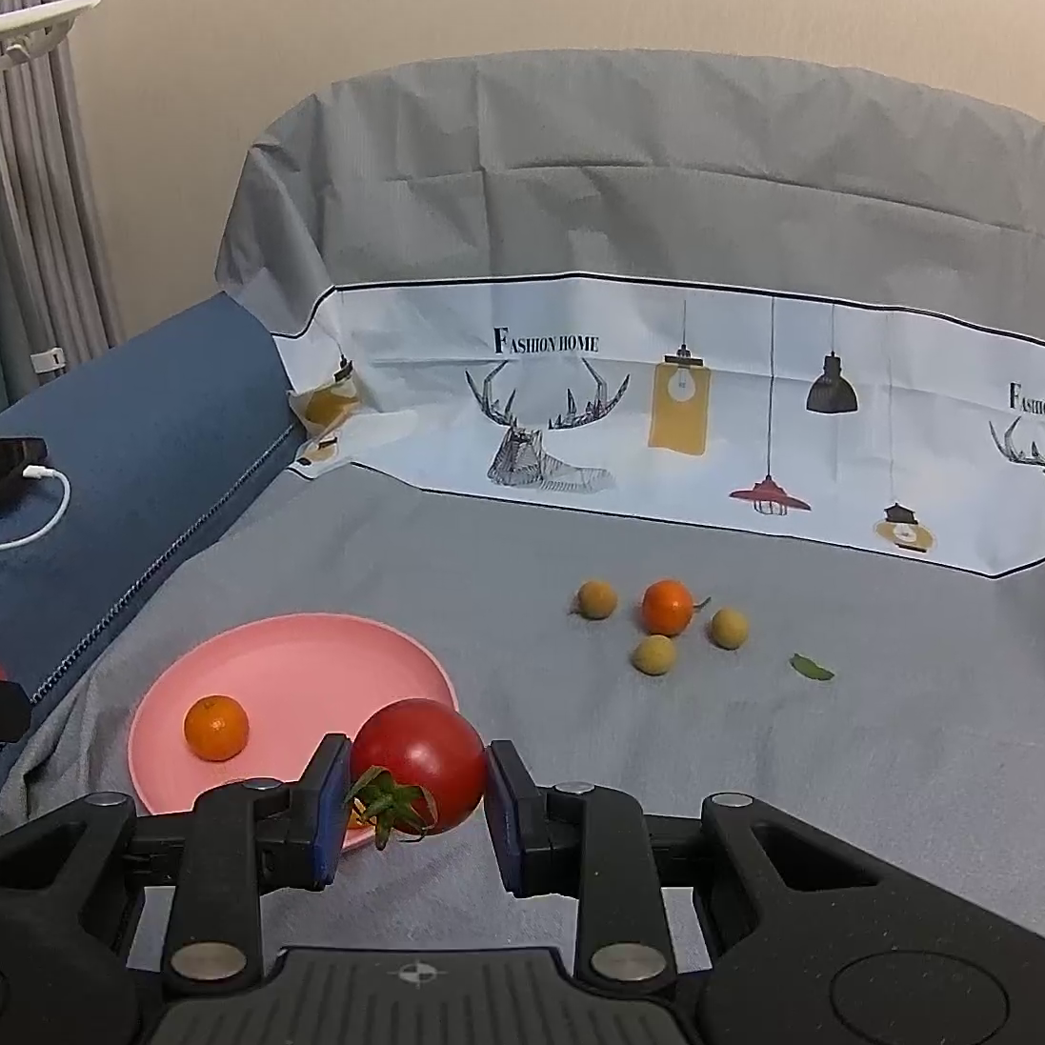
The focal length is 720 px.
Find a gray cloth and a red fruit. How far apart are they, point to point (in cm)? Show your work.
Gray cloth: pixel (995, 738), depth ~ 35.9 cm
Red fruit: pixel (424, 755), depth ~ 13.5 cm
Offset in the image plane ~ 39.5 cm
Depth offset = 35.9 - 13.5 = 22.4 cm
Distance = sqrt(offset in the image plane**2 + depth offset**2) = sqrt(39.5**2 + 22.4**2) = 45.4 cm
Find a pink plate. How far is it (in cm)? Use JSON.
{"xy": [312, 673], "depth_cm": 47.5}
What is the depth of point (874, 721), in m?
0.39
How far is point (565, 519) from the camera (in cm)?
62.7
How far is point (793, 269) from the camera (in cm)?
62.7
